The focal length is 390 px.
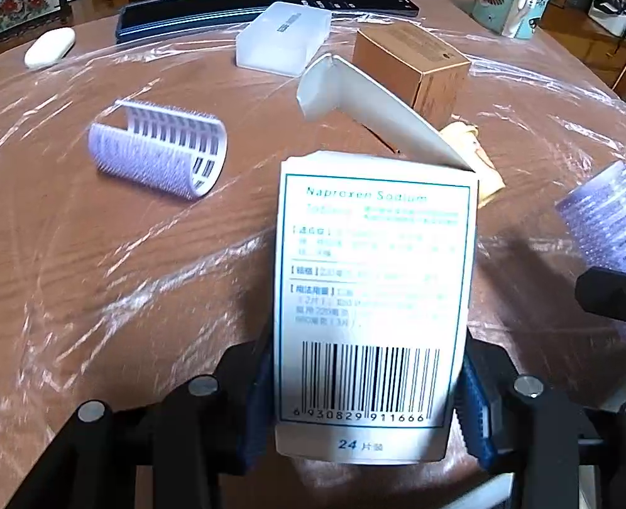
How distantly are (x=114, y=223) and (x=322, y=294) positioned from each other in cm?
14.8

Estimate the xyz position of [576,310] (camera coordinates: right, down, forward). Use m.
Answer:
(0.140, 0.033, 0.171)

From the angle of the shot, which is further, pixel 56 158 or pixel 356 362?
pixel 56 158

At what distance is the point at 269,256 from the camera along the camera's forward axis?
18.1cm

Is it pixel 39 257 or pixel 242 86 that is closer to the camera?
pixel 39 257

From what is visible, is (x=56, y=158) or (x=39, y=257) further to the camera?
(x=56, y=158)

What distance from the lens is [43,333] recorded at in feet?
0.489

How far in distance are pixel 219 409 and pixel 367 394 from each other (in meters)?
0.035

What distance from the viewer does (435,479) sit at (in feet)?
0.427

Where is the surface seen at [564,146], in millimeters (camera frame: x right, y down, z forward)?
(194, -82, 244)

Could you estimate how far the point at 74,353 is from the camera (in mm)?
147

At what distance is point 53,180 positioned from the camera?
19.6cm

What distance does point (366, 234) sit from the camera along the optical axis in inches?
3.24

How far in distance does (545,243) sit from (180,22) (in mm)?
328

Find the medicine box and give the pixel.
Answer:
[371,290]

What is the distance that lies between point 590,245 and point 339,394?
0.351 ft

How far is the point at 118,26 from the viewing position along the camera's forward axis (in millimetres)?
265

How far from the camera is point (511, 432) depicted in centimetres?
6.5
